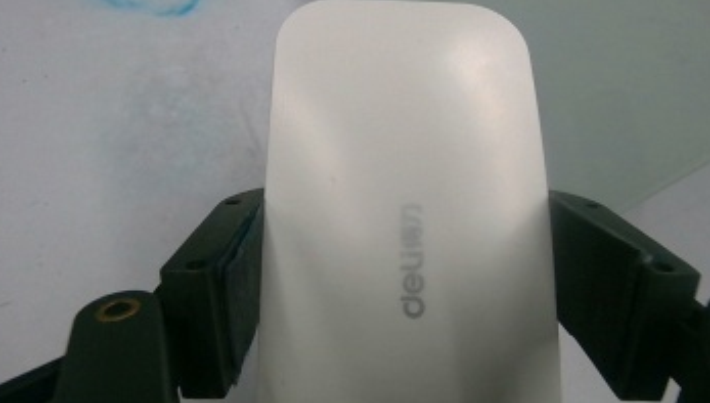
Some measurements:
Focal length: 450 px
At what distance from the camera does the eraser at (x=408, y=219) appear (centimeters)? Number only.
8.9
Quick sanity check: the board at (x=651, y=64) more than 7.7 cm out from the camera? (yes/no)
Yes.
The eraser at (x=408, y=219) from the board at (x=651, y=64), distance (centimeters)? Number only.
10.9
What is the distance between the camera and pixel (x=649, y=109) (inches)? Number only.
5.5
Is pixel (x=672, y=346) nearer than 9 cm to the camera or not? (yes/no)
Yes.
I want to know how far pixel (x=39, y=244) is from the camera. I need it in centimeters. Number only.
16.4
